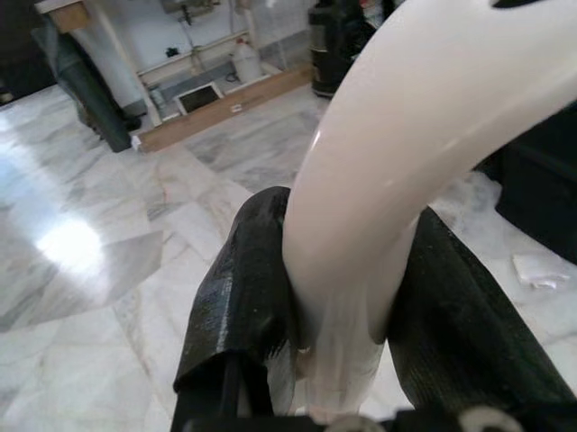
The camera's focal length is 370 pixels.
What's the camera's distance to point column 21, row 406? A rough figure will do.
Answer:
92 cm.
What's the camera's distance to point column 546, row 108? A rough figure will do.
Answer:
6 cm.
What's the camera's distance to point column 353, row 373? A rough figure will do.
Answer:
8 cm.
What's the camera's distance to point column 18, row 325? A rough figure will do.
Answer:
113 cm.
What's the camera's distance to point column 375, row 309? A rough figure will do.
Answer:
7 cm.
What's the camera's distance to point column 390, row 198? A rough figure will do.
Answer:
7 cm.
